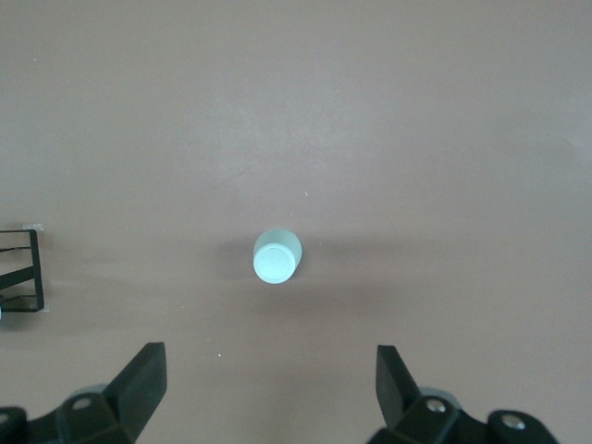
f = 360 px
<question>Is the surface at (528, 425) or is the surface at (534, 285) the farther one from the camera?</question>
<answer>the surface at (534, 285)</answer>
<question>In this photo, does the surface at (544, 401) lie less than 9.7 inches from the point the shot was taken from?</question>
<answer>no</answer>
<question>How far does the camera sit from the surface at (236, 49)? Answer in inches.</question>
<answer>21 inches</answer>
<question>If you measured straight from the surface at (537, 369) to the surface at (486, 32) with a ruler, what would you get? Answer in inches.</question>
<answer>21 inches</answer>
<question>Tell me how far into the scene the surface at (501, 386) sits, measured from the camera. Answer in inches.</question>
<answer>23 inches</answer>
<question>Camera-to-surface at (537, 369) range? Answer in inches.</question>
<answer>23 inches</answer>
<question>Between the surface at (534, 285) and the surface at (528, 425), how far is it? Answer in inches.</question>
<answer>23 inches</answer>
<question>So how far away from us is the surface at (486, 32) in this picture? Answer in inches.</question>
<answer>21 inches</answer>
